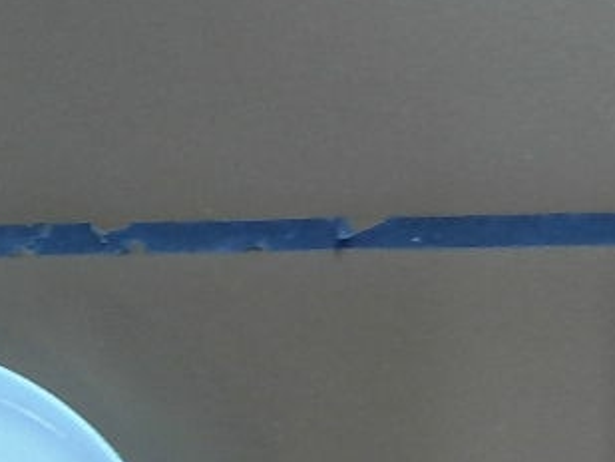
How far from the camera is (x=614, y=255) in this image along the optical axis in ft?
0.899

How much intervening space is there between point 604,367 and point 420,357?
0.176 feet

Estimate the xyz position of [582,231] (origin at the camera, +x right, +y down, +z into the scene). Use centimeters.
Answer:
(8.2, 0.0, 27.6)

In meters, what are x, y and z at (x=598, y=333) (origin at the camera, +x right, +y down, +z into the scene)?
(0.086, 0.030, 0.272)

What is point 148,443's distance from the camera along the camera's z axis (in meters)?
0.284

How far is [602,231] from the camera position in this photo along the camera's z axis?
275mm

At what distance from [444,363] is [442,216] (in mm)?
44

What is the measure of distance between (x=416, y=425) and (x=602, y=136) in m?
0.103

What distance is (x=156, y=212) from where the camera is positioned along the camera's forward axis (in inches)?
11.47

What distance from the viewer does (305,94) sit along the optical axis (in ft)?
0.950

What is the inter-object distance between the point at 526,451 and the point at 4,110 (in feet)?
0.641

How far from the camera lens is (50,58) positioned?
0.300m

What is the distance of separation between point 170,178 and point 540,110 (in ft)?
0.384

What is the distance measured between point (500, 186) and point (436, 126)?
27mm

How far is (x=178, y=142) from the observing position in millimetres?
293

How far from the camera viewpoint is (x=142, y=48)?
297 mm

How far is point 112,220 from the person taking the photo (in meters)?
0.293

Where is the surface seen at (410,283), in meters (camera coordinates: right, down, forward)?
(0.031, 0.016, 0.280)
